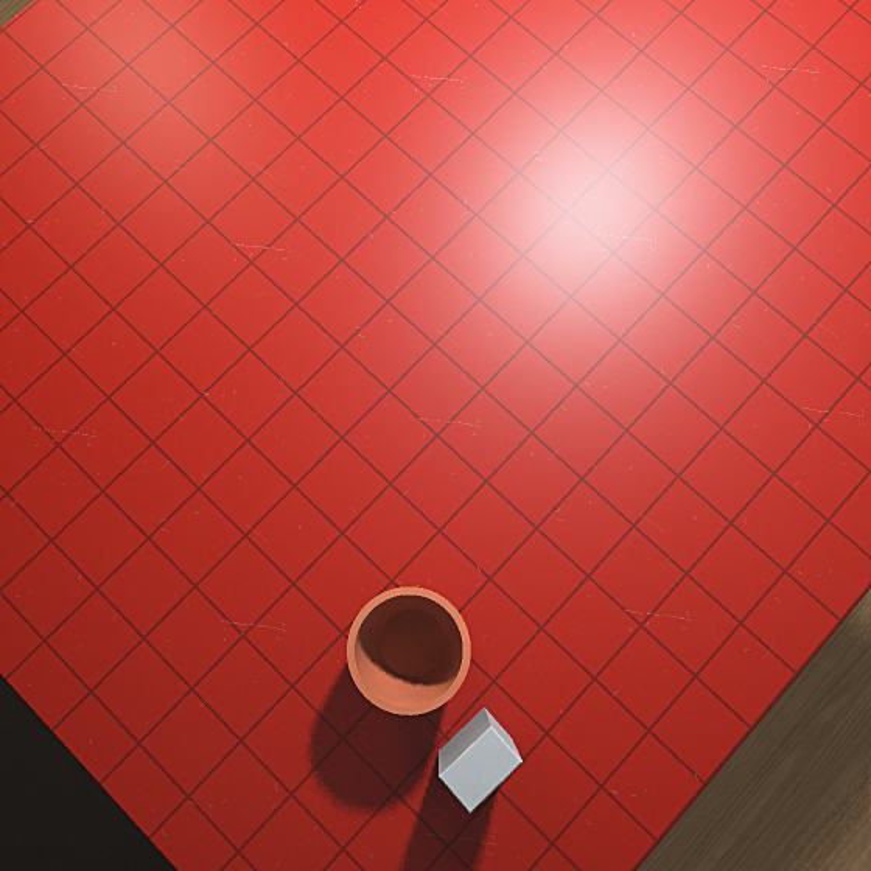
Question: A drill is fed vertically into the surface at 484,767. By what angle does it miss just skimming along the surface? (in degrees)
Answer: 90 degrees

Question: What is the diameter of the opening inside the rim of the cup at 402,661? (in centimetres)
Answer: 5.5 cm

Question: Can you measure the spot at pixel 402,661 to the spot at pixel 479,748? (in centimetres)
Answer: 7.8 cm

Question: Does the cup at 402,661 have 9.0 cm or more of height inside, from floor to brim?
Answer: no

